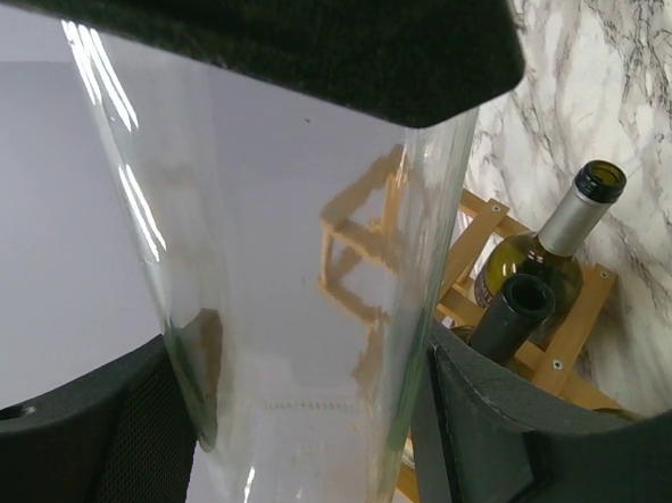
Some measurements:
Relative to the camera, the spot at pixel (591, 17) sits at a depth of 17 in.
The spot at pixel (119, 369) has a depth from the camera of 4 in.
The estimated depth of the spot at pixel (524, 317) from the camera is 10 in.
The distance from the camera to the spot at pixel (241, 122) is 3 in.
